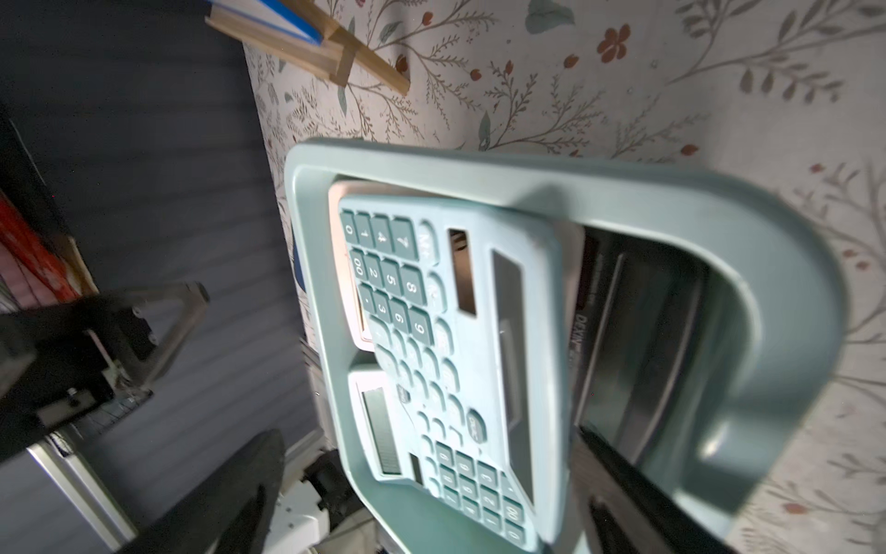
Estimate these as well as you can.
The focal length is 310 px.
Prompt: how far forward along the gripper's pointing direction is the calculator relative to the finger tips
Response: 6.1 centimeters

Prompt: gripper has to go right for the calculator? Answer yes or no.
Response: yes

